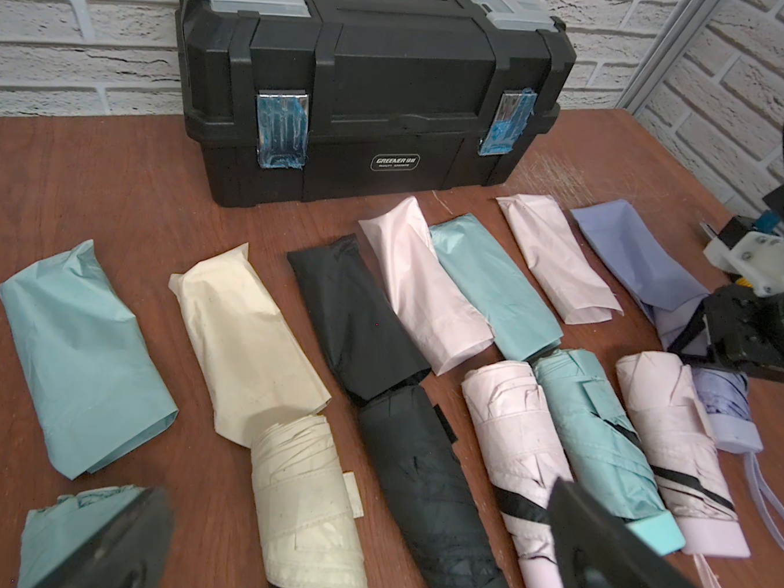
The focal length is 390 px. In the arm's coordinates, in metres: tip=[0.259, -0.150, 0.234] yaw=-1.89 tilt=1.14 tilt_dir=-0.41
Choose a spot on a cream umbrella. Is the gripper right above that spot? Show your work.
Cream umbrella: pixel (309, 513)
Going straight down, the gripper lands at: (306, 558)
Gap right in the picture ≈ 0.000 m
Gap up in the picture ≈ 0.022 m
Picture right, in the arm's axes = (cos(yaw), sin(yaw)) = (cos(-1.89), sin(-1.89)) = (-0.314, -0.949)
Picture up, in the arm's axes = (-sin(yaw), cos(yaw)) = (0.949, -0.314)
Move = gap right * picture right + gap up * picture up = 0.000 * (-0.314, -0.949) + 0.022 * (0.949, -0.314) = (0.021, -0.007) m
Target = tip + move = (0.259, -0.150) + (0.021, -0.007) = (0.280, -0.157) m
Length of the move = sqrt(0.021^2 + (-0.007)^2) = 0.022 m
Lined up (within 0.02 m)? 0.022 >= 0.02, so no
